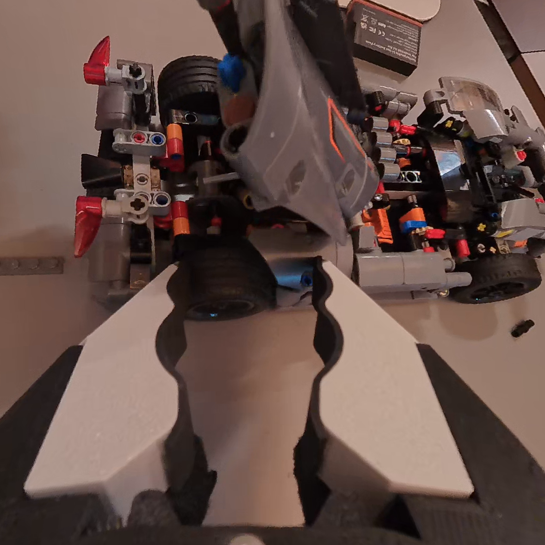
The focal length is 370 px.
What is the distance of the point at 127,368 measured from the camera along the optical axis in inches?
3.17

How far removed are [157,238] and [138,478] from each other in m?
0.11

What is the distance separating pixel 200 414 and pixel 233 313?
0.178 feet

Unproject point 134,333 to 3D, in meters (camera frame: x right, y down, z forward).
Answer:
(-0.035, 0.016, 0.091)

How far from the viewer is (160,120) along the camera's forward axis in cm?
16.8

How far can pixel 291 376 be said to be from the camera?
0.19m

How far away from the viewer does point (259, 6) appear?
0.07 metres

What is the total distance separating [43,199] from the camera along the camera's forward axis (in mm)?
183

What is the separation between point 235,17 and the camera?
0.07 metres

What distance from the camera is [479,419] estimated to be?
7.4 centimetres

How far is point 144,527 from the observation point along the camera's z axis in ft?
0.16

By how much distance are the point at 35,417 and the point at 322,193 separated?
3.48 inches

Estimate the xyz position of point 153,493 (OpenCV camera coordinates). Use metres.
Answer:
(-0.019, 0.036, 0.056)

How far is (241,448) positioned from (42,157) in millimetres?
177

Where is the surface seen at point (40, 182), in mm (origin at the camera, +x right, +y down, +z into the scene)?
(-118, -44, 185)

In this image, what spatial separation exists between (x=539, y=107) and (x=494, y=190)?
0.18 meters

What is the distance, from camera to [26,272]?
6.56 inches
